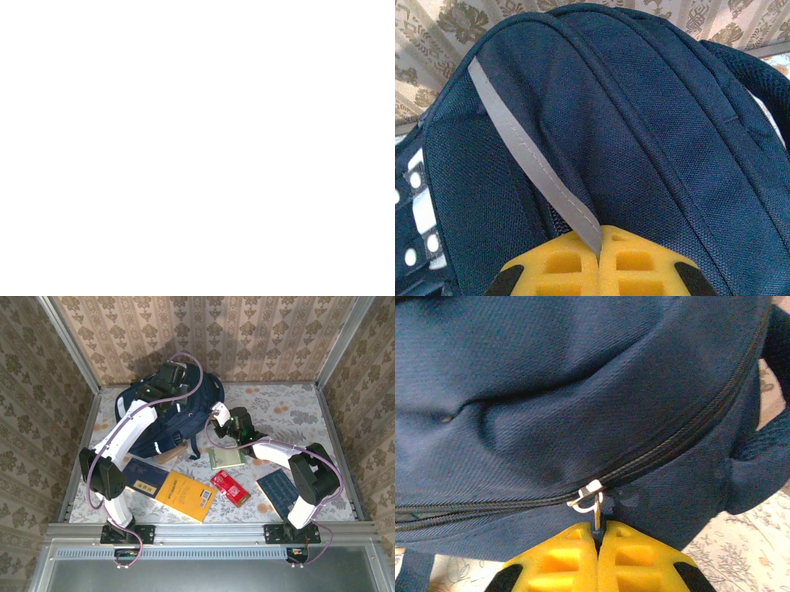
Which one is more in the foreground, the surface at (772, 536) or the surface at (462, 562)? Tell me briefly. Answer: The surface at (462, 562).
How far does the camera sit from the surface at (562, 568) (metres)? Tell me briefly. Answer: 0.072 metres.
Quick one: depth of the surface at (726, 531) (metres)? Answer in a sentence. Answer: It's roughly 0.286 metres from the lens.
Please tell me the depth of the surface at (708, 543) as seen from the camera. I need it in metres. Tell me briefly. Answer: Roughly 0.270 metres.
